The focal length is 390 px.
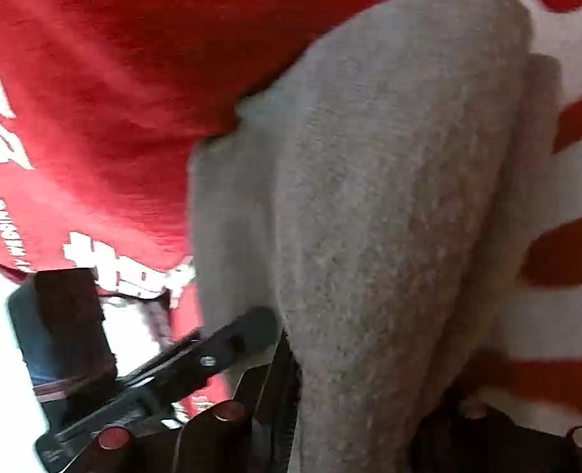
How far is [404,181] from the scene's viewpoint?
74mm

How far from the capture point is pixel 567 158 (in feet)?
0.294

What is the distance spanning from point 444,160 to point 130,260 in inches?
27.57

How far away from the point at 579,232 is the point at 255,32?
162mm

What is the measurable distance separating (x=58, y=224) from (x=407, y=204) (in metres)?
0.673

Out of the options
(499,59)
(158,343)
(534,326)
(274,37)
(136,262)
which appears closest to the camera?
(499,59)

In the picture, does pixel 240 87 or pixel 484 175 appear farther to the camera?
pixel 240 87

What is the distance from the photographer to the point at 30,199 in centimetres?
50.7

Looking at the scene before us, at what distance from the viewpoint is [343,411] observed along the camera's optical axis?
0.077 meters

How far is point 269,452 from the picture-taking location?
78 millimetres

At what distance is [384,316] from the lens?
0.245 feet

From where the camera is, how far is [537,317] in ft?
0.325

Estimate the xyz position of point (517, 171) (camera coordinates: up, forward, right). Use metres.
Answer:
(0.015, 0.076, 0.050)

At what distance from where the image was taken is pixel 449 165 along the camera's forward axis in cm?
7.1

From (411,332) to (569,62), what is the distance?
9.2 centimetres

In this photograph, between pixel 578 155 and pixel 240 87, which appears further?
pixel 240 87

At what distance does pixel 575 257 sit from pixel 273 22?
0.525 ft

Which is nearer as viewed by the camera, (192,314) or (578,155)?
(578,155)

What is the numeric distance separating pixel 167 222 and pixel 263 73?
10.81 inches

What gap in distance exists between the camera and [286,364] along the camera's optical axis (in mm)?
98

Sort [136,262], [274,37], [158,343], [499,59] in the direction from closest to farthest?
[499,59] → [274,37] → [136,262] → [158,343]

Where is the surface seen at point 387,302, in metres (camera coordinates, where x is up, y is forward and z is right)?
(-0.013, 0.074, 0.019)

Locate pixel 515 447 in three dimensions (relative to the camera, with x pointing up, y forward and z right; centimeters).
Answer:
(-4.5, 6.3, 4.5)
